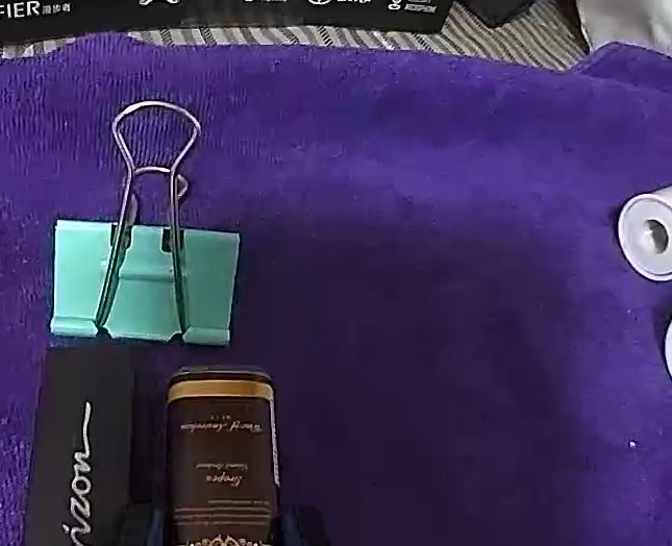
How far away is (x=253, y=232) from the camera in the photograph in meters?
0.169

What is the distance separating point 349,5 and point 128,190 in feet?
0.467

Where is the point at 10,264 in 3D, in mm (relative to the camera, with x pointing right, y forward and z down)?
(-78, 140, -4)

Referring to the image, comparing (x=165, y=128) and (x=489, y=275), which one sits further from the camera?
(x=489, y=275)

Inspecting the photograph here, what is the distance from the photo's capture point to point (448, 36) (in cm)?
28.1

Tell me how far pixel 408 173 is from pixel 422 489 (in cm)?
9.8

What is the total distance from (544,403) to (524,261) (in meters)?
0.048

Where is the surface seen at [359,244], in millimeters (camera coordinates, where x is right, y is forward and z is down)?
(7, 178, -8)

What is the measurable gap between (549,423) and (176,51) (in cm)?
13.8

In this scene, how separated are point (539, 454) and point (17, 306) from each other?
0.135m

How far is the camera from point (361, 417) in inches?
5.77

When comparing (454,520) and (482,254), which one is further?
(482,254)

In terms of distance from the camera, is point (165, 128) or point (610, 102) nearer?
point (165, 128)

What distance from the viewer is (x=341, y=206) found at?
0.183m

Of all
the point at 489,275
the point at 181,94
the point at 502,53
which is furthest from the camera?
the point at 502,53

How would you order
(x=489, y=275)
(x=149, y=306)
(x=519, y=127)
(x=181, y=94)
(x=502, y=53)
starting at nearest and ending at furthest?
(x=149, y=306) → (x=181, y=94) → (x=489, y=275) → (x=519, y=127) → (x=502, y=53)

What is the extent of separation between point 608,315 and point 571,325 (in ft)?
0.062

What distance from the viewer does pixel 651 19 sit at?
0.811ft

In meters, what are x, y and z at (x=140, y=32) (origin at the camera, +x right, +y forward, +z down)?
(-0.069, 0.220, -0.092)

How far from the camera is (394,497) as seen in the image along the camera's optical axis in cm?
13.7

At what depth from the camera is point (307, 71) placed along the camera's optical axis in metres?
0.173

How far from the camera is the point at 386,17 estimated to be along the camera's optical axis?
0.259m

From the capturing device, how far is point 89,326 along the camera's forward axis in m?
0.134
